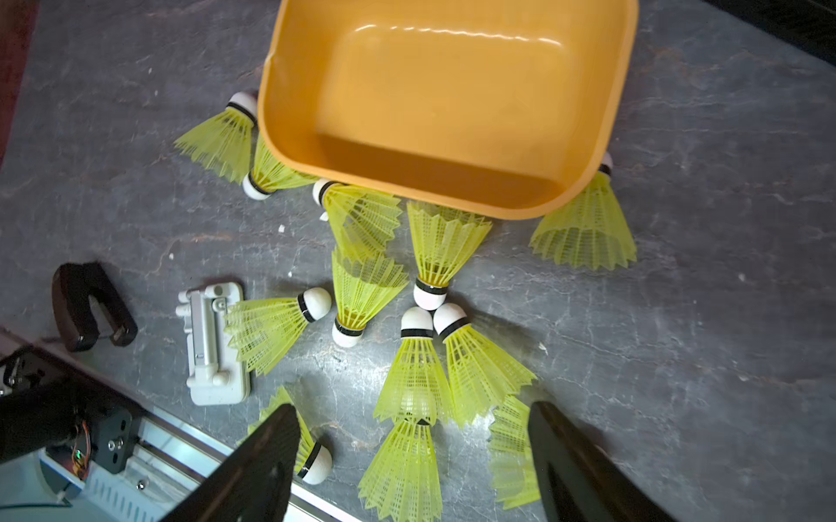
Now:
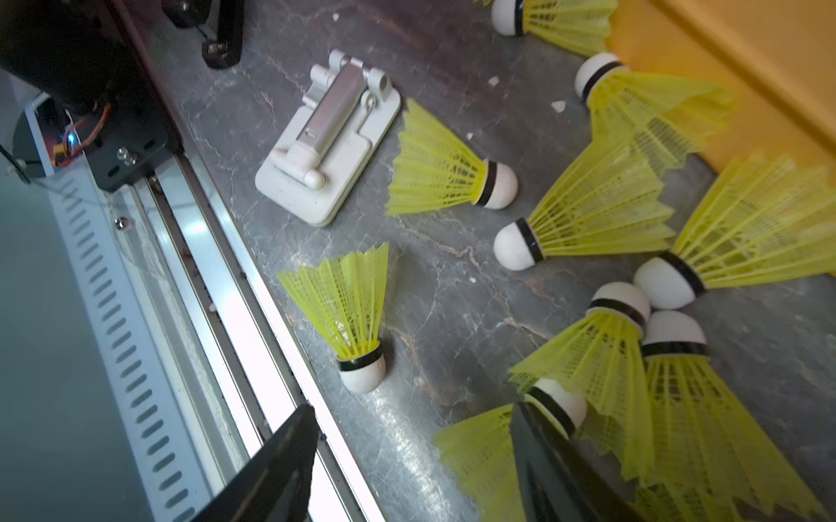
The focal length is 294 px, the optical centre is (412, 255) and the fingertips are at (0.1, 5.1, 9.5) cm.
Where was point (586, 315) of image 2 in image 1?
[405, 341]
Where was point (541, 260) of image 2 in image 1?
[363, 331]
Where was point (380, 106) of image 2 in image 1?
[229, 299]
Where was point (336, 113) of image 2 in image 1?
[205, 330]
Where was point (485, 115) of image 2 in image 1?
[290, 255]
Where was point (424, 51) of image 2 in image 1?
[233, 240]
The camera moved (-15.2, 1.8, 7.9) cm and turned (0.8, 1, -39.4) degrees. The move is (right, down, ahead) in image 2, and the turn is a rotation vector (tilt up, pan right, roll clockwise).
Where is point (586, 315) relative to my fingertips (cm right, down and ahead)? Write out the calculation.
In image 1: (405, 341)
Lens distortion: small
With the camera's turn undone = (405, 341) rotated by (-0.8, -1, 39.4) degrees = (346, 319)
Shift in x = 346 - 586 = -240 px
Pixels from centre = 346 - 412 = -66 px
Depth = (focal length * move right - pixels from centre * move ahead) / shift = (294 * (-15.2) - (-66) * 7.9) / (-240) = (-4468.8 - (-521.4)) / (-240) = -3947.4 / (-240) = 16.4 cm
Right of the camera ~ 9.7 cm
Down from the camera ~ 3.2 cm
From the fingertips = (right, down, depth) - fingertips = (9.7, 3.2, 16.4) - (0.1, 5.1, 9.5) = (9.6, -1.9, 6.9) cm
Would the fingertips close on that exact spot? no
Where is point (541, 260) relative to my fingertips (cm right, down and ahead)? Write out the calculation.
In image 1: (363, 331)
Lens distortion: small
With the camera's turn undone = (363, 331) rotated by (-0.8, -1, 39.4) degrees = (319, 285)
Shift in x = 319 - 541 = -222 px
Pixels from centre = 319 - 412 = -93 px
Depth = (focal length * move right - pixels from centre * move ahead) / shift = (294 * (-15.2) - (-93) * 7.9) / (-222) = (-4468.8 - (-734.7)) / (-222) = -3734.1 / (-222) = 16.8 cm
Right of the camera = (x - centre x) * depth / focal length = (541 - 412) * 16.8 / 294 = 7.4 cm
Down from the camera = (y - centre y) * depth / focal length = (260 - 255) * 16.8 / 294 = 0.3 cm
From the fingertips = (right, down, depth) - fingertips = (7.4, 0.3, 16.8) - (0.1, 5.1, 9.5) = (7.3, -4.8, 7.3) cm
Would the fingertips close on that exact spot? no
